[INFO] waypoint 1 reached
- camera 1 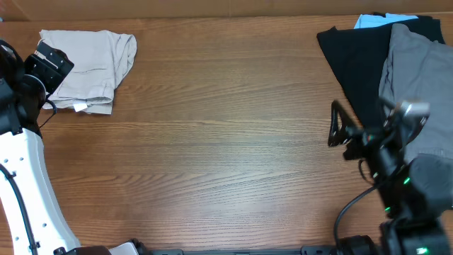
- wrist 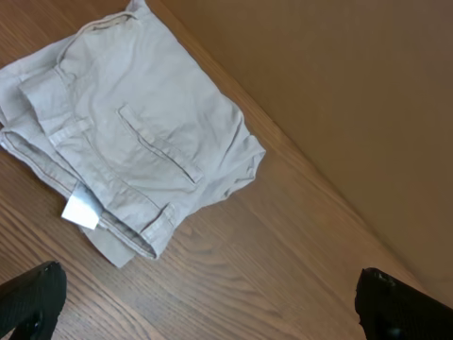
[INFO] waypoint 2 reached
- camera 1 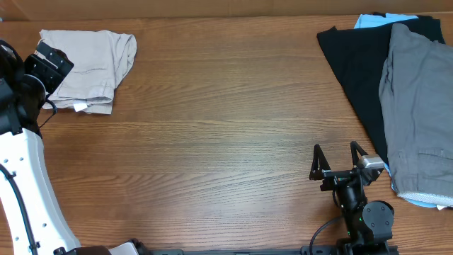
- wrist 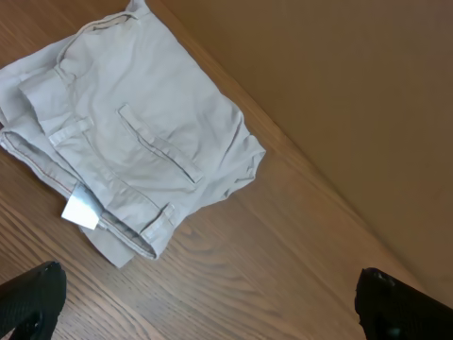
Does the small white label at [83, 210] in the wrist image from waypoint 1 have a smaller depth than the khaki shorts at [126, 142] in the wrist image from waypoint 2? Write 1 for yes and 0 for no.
1

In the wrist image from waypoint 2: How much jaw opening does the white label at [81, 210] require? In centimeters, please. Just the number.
3.5

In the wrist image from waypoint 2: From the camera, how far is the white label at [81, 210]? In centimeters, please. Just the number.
32.2

